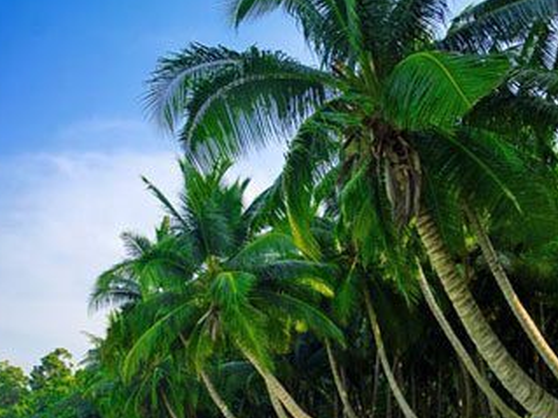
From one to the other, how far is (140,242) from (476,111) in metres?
14.2

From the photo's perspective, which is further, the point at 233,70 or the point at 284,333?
the point at 284,333

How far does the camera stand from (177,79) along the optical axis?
8341 mm

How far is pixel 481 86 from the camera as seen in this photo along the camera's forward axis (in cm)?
559

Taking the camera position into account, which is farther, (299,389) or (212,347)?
(299,389)

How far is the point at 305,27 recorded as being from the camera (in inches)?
344

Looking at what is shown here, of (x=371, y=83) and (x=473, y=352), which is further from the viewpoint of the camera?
(x=473, y=352)

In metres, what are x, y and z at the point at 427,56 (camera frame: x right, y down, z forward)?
(1.48, -1.51, 6.15)

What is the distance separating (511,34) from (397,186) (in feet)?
8.40

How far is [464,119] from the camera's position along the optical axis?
8.42 meters

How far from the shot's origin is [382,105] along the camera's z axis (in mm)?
7513

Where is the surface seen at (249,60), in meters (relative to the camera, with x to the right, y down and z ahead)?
(-0.36, -1.90, 8.28)

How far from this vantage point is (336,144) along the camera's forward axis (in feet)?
29.4

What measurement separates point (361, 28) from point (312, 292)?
11.8m

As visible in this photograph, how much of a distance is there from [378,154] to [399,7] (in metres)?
1.90

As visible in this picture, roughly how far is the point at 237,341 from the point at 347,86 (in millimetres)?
9410

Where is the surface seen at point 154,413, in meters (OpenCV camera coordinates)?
(-5.90, 9.86, 30.36)

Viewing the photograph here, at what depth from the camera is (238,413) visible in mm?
29833

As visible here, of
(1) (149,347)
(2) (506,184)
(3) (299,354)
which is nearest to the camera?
(2) (506,184)

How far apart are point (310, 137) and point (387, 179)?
1424 millimetres

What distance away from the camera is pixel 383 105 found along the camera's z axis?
722cm

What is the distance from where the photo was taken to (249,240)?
18.1 meters

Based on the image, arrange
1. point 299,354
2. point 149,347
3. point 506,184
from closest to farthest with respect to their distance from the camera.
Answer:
point 506,184 < point 149,347 < point 299,354
